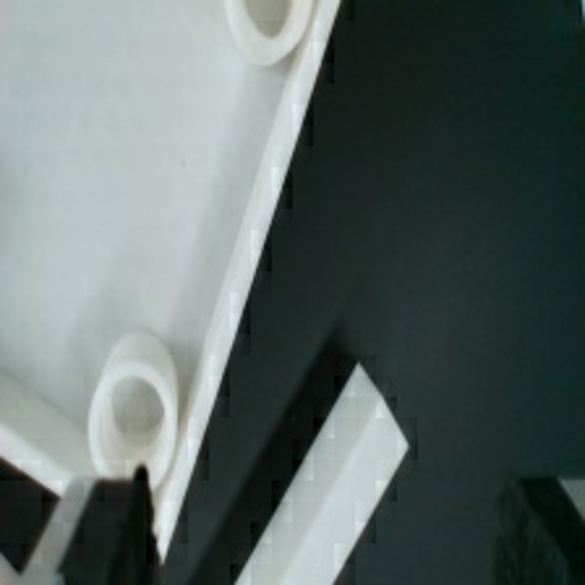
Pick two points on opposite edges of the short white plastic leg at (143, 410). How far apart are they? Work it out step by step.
True size ≈ 3.4 cm
Opposite edges: (92, 410), (176, 410)
Size in pixels = 176 − 92 = 84 px
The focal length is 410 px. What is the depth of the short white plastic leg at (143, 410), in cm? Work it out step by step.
Distance from the camera = focal length × true size / size in pixels = 410 × 3.4 / 84 = 16.6 cm
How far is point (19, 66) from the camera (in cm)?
16.3
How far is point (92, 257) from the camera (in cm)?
17.8
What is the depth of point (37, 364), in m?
0.177
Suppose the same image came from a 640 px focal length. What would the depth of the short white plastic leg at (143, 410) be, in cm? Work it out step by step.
Distance from the camera = focal length × true size / size in pixels = 640 × 3.4 / 84 = 25.9 cm
